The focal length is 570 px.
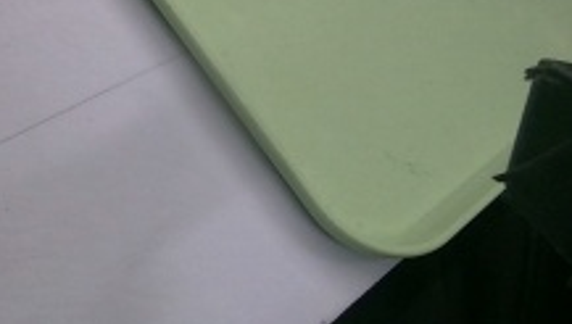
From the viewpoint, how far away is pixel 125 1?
0.212 m

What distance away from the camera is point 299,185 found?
0.202 m

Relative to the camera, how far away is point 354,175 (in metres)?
0.219

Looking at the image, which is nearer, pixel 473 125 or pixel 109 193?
pixel 109 193

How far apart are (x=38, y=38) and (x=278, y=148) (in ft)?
0.309

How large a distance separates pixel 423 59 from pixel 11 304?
0.625ft

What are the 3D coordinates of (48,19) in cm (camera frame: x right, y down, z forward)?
(-8.6, -5.2, 19.5)

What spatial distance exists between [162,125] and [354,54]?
0.090 metres

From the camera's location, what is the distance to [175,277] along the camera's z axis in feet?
0.587

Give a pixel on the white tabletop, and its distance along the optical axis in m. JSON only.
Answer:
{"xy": [30, 209], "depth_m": 0.168}

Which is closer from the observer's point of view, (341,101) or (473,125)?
(341,101)

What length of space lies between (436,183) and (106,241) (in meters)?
0.128

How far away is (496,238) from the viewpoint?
238 millimetres

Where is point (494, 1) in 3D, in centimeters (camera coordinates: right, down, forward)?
(9.9, -7.8, 29.3)

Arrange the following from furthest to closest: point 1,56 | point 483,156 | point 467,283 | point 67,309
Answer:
point 483,156 → point 467,283 → point 1,56 → point 67,309

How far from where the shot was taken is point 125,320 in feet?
0.549

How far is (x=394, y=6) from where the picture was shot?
0.264 meters

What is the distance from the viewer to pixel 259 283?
0.190 m
